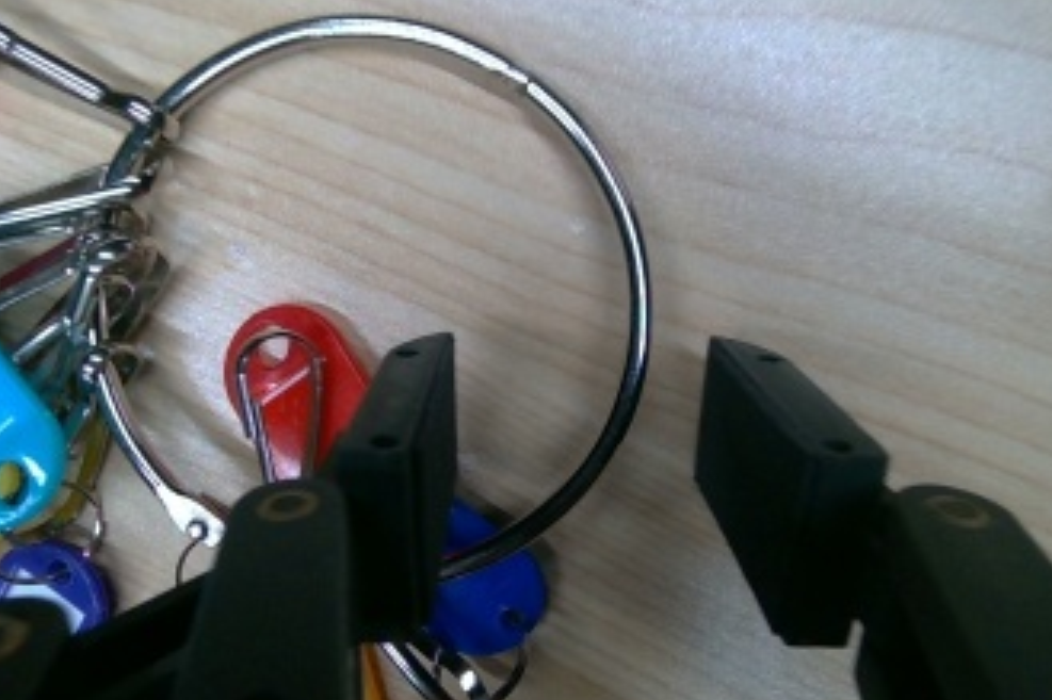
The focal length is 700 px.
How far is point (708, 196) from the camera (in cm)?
10.7
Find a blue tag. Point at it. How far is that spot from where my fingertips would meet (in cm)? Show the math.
Where the fingertips would meet: at (578, 407), depth ≈ 11.2 cm
Blue tag: at (52, 564), depth ≈ 11.8 cm
Forward = object depth - fingertip depth = 11.8 - 11.2 = 0.6 cm
Right of the fingertips ≈ -8.9 cm
Down from the fingertips ≈ 2.7 cm
Total distance = √(forward² + right² + down²) = √(0.6² + (-8.9)² + 2.7²) = 9.3 cm
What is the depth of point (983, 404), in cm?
10.9
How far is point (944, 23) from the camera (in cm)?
10.1
